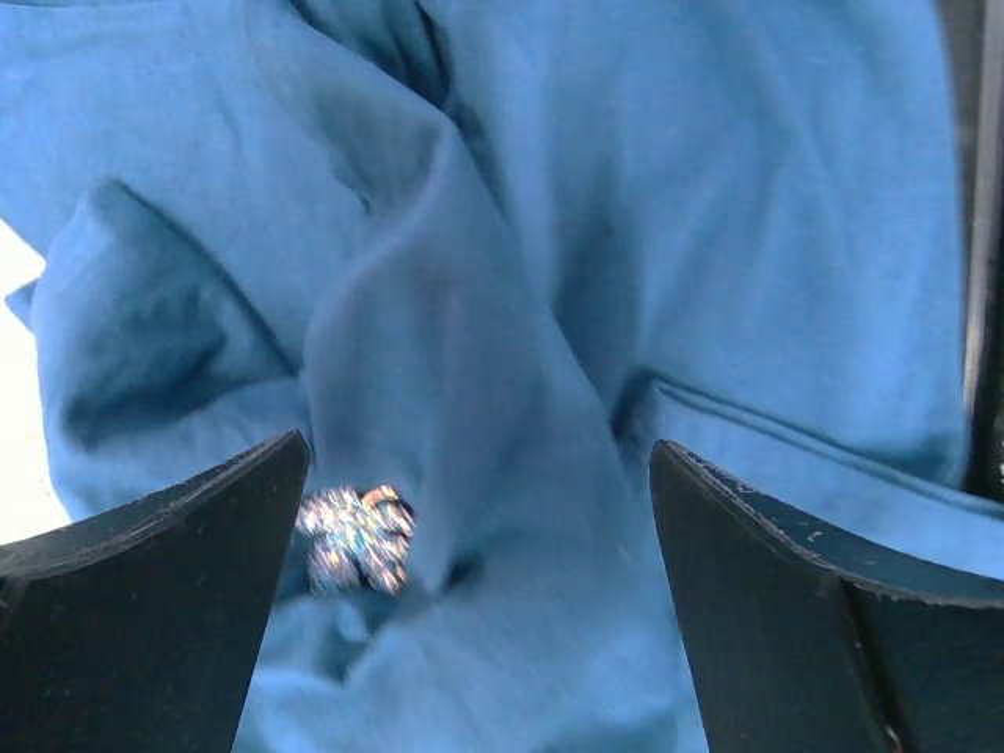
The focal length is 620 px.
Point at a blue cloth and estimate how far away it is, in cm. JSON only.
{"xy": [499, 243], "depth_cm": 14.5}
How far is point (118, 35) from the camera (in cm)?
19.0
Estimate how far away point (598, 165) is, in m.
0.178
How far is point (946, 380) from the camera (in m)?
0.185
